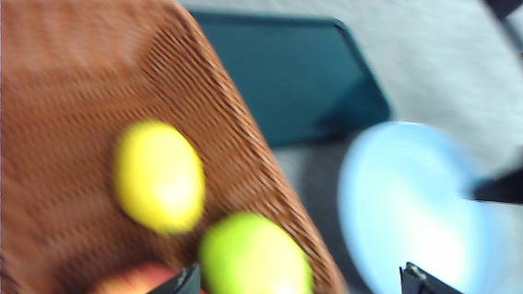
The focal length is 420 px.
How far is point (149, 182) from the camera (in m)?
0.275
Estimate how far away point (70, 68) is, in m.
0.329
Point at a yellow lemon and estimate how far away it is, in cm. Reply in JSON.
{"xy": [159, 175], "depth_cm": 27.8}
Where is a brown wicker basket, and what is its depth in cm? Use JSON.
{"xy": [55, 81], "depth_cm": 31.9}
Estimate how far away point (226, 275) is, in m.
0.268
